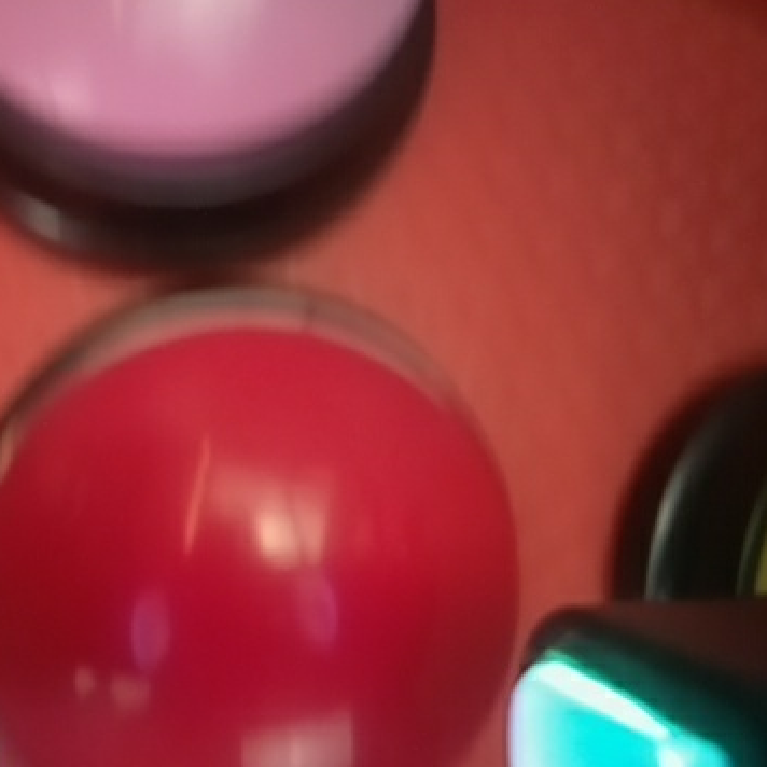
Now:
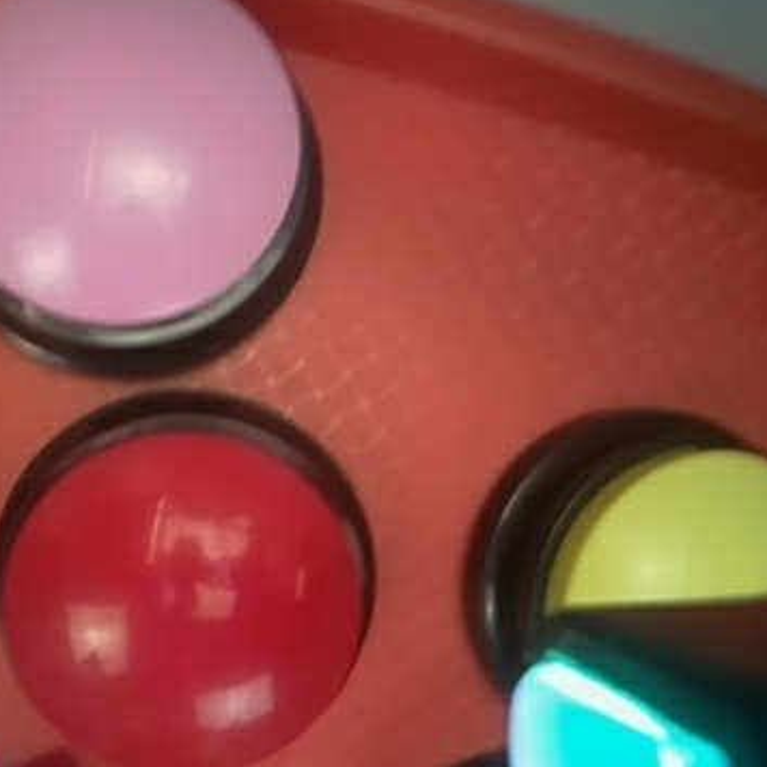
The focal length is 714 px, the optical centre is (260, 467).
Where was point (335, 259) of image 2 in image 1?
[440, 142]
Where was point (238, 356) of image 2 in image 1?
[313, 251]
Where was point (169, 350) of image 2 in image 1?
[223, 217]
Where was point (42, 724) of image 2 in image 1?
out of view
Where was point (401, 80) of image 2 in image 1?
out of view
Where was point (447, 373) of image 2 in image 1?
[583, 298]
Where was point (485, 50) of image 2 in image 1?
out of view
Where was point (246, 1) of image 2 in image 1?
out of view
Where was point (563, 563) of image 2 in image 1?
out of view
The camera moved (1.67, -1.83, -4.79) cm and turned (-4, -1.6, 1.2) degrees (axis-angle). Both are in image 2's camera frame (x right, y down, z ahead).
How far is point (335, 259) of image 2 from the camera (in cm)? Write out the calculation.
Same point in image 1: (440, 142)
Lens distortion: small
With the camera's turn undone = (440, 142) rotated by (4, 1.6, -1.2) degrees = (461, 73)
Shift in y = 73 - 259 = -186 px
Pixels from centre = 73 - 467 = -394 px
Depth = (focal length * move down - pixels from centre * move ahead) / shift = (714 * (-1.83) - (-394) * (-4.79)) / (-186) = (-1306.62 - 1887.26) / (-186) = -3193.88 / (-186) = 17.2 cm
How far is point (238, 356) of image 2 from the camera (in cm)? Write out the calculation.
Same point in image 1: (313, 251)
Lens distortion: small
With the camera's turn undone = (313, 251) rotated by (4, 1.6, -1.2) degrees = (329, 193)
Shift in y = 193 - 356 = -163 px
Pixels from centre = 193 - 467 = -274 px
Depth = (focal length * move down - pixels from centre * move ahead) / shift = (714 * (-1.83) - (-274) * (-4.79)) / (-163) = (-1306.62 - 1312.46) / (-163) = -2619.08 / (-163) = 16.1 cm
